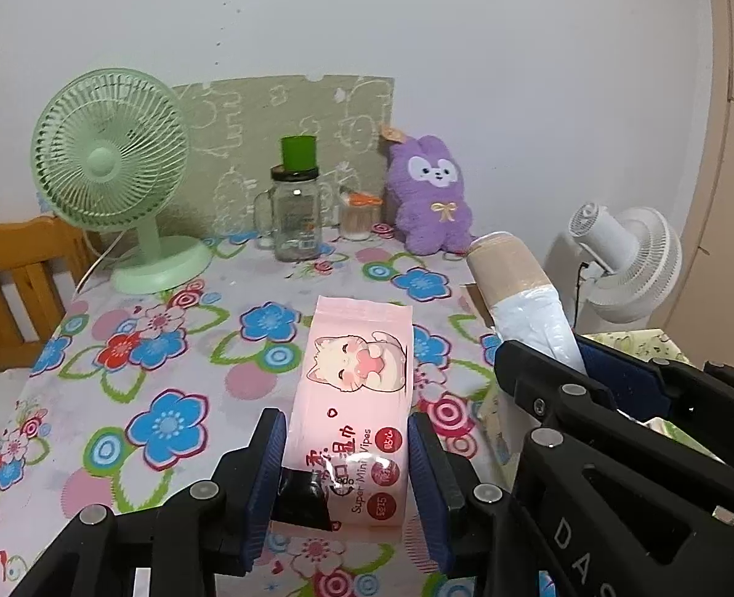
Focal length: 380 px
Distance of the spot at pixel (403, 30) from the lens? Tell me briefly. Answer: About 0.543 m from the camera.
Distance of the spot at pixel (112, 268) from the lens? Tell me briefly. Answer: About 0.512 m from the camera.
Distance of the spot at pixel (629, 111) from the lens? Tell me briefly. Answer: About 0.713 m from the camera.
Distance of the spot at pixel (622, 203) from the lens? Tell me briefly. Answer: About 0.859 m from the camera.
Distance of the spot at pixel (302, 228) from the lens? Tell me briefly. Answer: About 0.546 m from the camera.
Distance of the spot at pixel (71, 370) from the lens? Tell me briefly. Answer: About 0.339 m from the camera.
